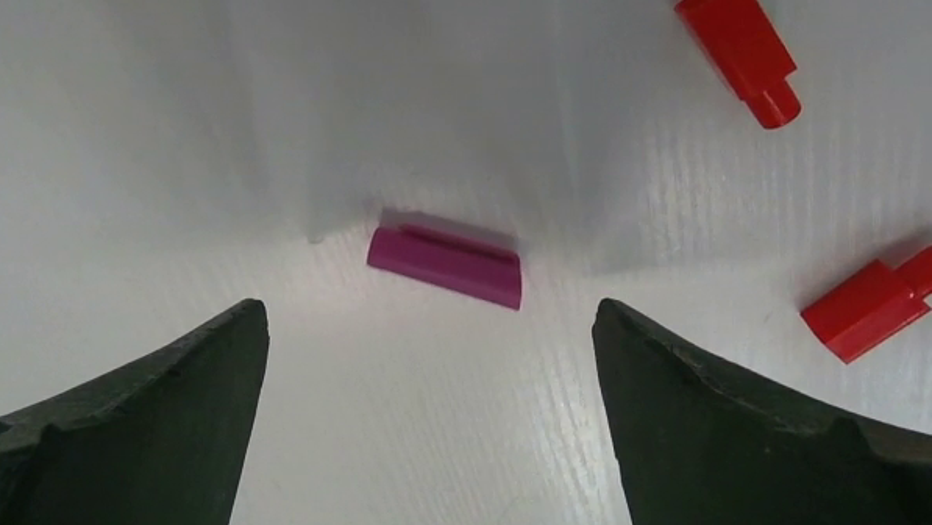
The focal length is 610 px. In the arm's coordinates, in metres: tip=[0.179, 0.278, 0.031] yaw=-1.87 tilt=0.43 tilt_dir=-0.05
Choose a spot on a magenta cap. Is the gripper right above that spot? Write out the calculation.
Magenta cap: pixel (447, 263)
Where the gripper would land: (434, 282)
Gap right in the picture ≈ 0.004 m
Gap up in the picture ≈ 0.005 m
Picture right, in the arm's axes = (cos(yaw), sin(yaw)) = (cos(-1.87), sin(-1.87)) = (-0.295, -0.956)
Picture up, in the arm's axes = (-sin(yaw), cos(yaw)) = (0.956, -0.295)
Move = gap right · picture right + gap up · picture up = 0.004 · (-0.295, -0.956) + 0.005 · (0.956, -0.295) = (0.004, -0.005) m
New position = tip + move = (0.179, 0.278) + (0.004, -0.005) = (0.183, 0.273) m
Distance to move = √(0.004² + (-0.005)²) = 0.006 m
Lined up (within 0.02 m)? 0.006 < 0.02, so yes
